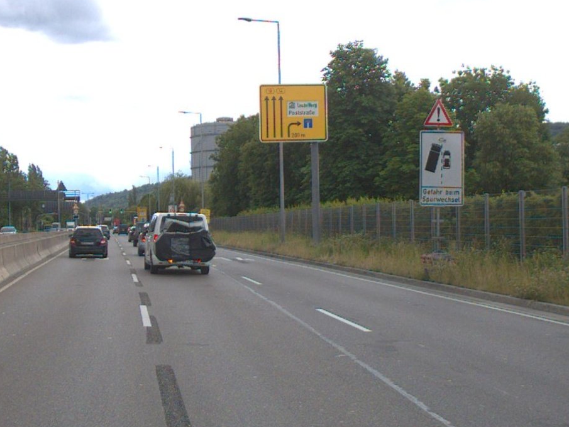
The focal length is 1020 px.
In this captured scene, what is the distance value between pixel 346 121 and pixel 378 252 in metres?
41.9

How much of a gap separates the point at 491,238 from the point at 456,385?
17.3 meters

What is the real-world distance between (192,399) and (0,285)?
54.7 ft

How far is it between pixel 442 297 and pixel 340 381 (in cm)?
1214

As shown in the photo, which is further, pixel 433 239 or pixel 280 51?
pixel 280 51

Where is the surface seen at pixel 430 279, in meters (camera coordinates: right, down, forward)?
(3.70, 1.61, 26.25)

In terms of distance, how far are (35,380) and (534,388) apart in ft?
16.0

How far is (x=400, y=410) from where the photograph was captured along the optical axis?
872 centimetres

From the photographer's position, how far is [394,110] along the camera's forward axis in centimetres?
7575

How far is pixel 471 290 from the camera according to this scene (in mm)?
22685

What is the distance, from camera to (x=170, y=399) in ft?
29.6

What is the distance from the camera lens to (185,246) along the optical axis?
29721 mm

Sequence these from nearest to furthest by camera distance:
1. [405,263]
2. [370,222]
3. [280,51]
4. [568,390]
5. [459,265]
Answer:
1. [568,390]
2. [459,265]
3. [405,263]
4. [370,222]
5. [280,51]

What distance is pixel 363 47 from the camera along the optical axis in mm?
76210

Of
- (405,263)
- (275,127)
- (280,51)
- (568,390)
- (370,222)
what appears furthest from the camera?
(280,51)

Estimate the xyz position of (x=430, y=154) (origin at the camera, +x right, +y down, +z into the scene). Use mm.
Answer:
(4413, -1711, 31222)

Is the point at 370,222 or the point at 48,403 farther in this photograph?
the point at 370,222

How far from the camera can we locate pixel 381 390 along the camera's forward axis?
9791 mm

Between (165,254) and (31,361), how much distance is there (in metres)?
18.4

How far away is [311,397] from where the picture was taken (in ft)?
30.2

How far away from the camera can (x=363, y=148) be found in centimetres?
7344

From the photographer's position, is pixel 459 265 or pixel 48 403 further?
pixel 459 265

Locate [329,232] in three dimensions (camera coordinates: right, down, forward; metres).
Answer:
(2.15, 0.91, 48.98)
